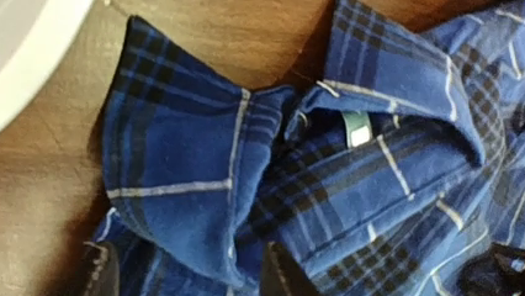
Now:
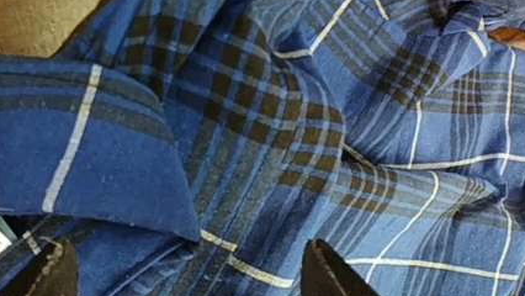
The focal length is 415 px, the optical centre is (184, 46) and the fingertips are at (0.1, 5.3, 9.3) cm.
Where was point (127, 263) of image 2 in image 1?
[445, 168]
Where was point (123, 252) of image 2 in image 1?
[446, 161]
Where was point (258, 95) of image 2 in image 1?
[491, 110]
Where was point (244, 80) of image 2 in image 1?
[489, 99]
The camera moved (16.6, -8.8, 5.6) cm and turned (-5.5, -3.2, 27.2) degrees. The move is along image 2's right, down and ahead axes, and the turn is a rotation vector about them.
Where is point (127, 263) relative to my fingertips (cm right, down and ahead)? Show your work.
Same point in image 1: (445, 168)
Lens distortion: too large to triangulate
Depth ≈ 11.1 cm
Right of the camera ≈ -1.7 cm
Down from the camera ≈ 6.4 cm
Offset = (right, down, depth) - fingertips = (-1.7, 6.4, 11.1) - (0.1, 5.3, 9.3) = (-1.8, 1.1, 1.8) cm
Would the fingertips close on that exact spot? maybe
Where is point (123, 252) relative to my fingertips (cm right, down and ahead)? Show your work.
Same point in image 1: (446, 161)
Lens distortion: too large to triangulate
Depth ≈ 11.2 cm
Right of the camera ≈ -1.8 cm
Down from the camera ≈ 6.1 cm
Offset = (right, down, depth) - fingertips = (-1.8, 6.1, 11.2) - (0.1, 5.3, 9.3) = (-1.9, 0.8, 1.9) cm
Would the fingertips close on that exact spot? maybe
